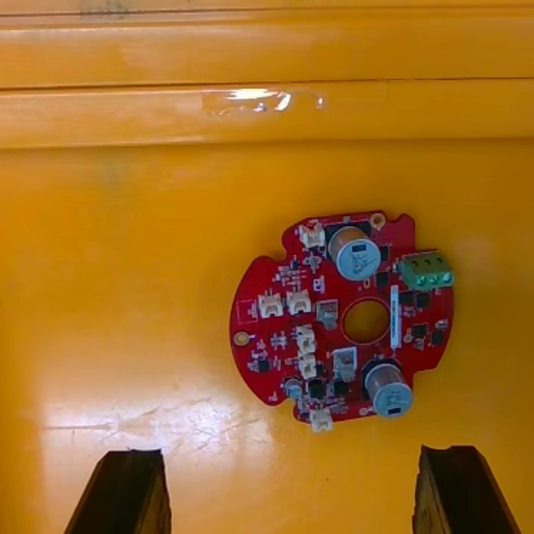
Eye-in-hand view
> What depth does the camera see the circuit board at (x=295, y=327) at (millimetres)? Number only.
219
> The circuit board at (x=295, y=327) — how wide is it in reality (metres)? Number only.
0.091
